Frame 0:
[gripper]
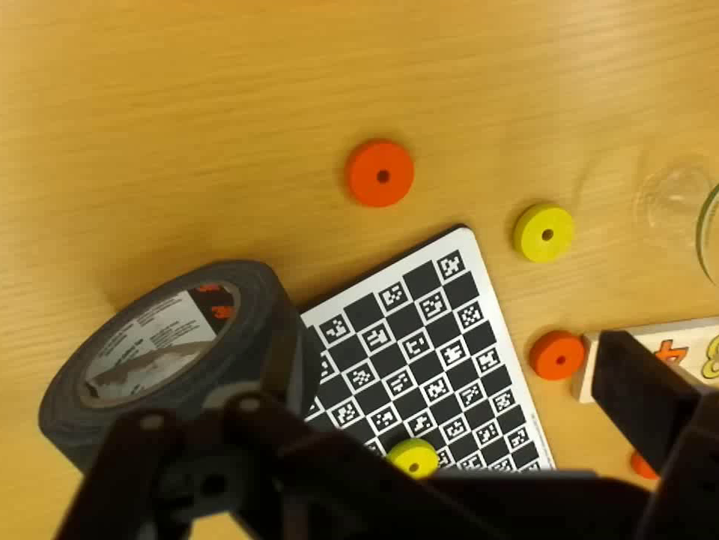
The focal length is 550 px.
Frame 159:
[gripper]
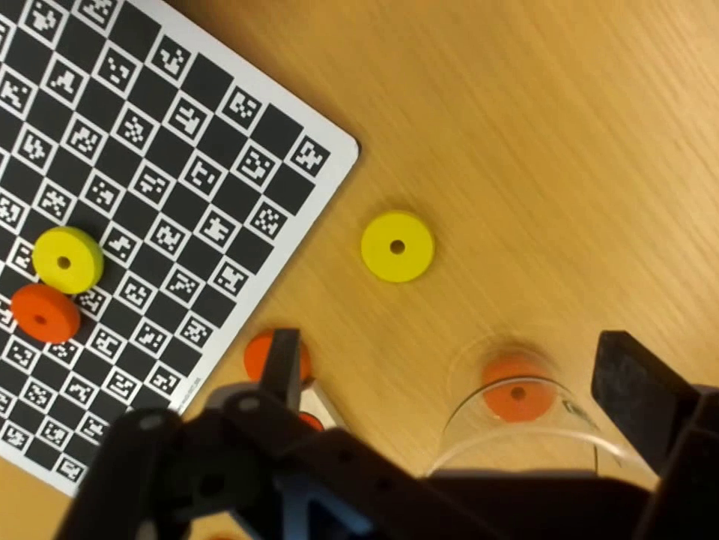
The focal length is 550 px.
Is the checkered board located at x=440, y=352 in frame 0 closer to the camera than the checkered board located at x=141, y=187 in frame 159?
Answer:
No.
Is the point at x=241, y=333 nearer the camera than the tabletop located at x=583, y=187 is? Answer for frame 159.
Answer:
No.
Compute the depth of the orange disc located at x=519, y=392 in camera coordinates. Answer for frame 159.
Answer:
About 245 mm.
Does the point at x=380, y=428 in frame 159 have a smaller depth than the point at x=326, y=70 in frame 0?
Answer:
No.
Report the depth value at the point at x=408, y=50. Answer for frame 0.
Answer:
About 282 mm.
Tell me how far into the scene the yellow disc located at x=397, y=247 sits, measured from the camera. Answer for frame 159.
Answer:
About 280 mm.
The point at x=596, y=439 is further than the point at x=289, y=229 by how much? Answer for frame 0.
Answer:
About 129 mm.
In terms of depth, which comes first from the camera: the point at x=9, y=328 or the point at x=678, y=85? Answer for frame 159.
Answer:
The point at x=678, y=85.
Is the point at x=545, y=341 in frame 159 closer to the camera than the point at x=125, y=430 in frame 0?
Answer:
No.
